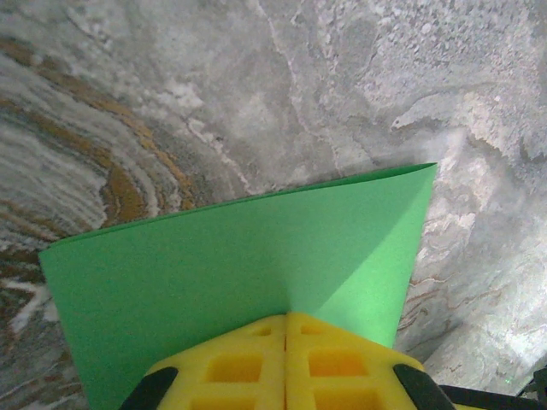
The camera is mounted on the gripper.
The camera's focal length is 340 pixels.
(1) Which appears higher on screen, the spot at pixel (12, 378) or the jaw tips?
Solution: In the picture, the jaw tips appear higher than the spot at pixel (12, 378).
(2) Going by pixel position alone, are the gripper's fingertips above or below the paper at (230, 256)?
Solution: In the 2D image, the gripper's fingertips are below the paper at (230, 256).
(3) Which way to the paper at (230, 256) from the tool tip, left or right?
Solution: Measured against the claw, the paper at (230, 256) lies left.
